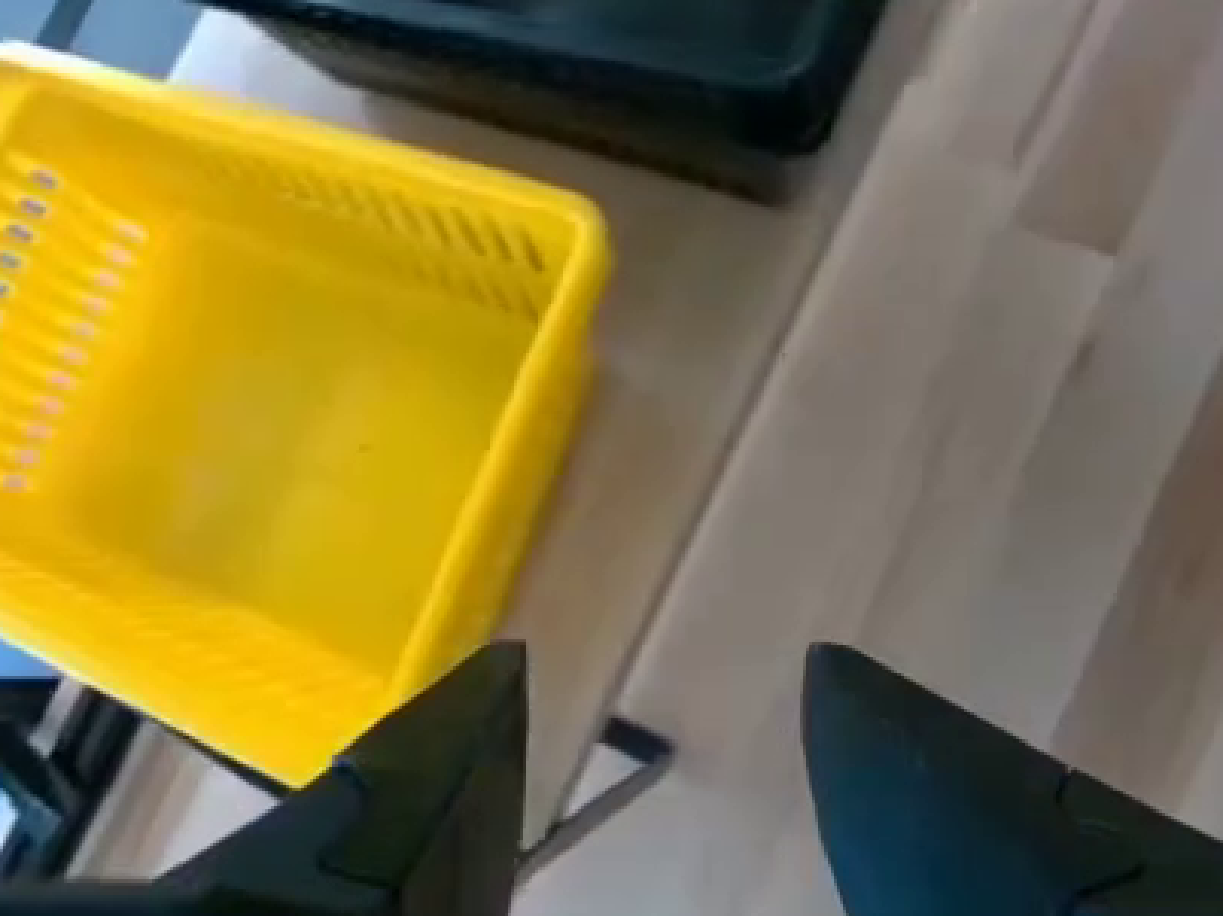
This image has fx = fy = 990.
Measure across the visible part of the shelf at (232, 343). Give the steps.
Physical size ≈ 11.8 cm
Opposite edges: (73, 678), (335, 128)
Size in the image = √((335 - 73)² + (678 - 128)²) = 609 px
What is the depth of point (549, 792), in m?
0.222
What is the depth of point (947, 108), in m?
0.383
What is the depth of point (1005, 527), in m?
0.350
